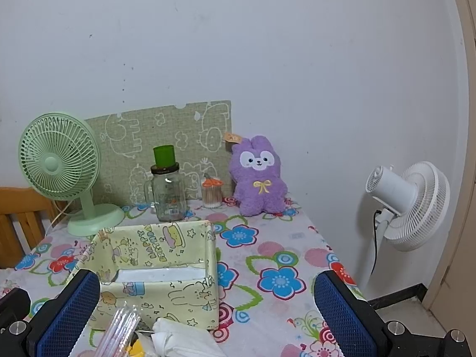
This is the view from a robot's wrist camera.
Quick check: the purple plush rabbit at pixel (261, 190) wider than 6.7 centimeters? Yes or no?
yes

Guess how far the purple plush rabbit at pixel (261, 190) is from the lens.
61.2 centimeters

